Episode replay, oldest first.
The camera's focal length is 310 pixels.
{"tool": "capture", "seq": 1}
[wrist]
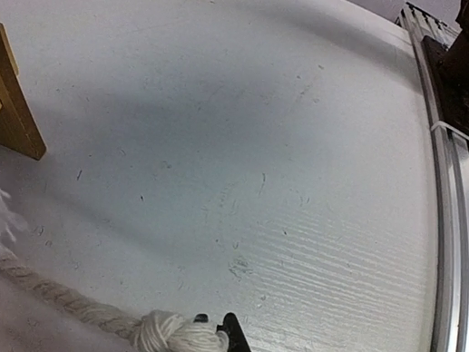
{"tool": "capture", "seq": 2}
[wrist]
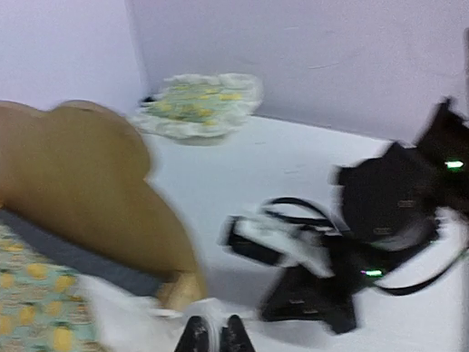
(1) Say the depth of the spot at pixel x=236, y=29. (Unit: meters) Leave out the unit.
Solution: 0.607
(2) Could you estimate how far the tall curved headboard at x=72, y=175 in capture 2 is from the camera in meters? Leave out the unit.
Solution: 0.240
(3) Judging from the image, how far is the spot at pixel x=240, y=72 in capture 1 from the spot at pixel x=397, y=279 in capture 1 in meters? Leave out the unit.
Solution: 0.201
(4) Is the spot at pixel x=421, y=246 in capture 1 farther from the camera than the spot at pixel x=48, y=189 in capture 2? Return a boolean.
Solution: False
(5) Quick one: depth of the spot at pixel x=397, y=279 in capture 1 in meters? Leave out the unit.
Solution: 0.180
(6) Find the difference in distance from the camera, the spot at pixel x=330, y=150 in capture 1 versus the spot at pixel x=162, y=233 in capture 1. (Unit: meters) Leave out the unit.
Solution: 0.058
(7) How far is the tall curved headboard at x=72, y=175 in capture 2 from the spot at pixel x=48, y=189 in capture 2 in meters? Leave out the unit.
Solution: 0.064
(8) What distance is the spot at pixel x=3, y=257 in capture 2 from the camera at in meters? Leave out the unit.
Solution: 0.265
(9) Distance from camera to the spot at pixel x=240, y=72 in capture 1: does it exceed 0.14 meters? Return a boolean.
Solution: True
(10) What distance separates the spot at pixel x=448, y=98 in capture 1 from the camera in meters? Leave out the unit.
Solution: 0.277
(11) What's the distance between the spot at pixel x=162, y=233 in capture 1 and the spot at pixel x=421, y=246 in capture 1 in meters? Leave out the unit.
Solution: 0.182
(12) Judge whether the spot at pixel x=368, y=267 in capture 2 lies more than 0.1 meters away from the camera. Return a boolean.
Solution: True
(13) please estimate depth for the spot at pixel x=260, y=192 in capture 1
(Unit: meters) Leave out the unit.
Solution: 0.195
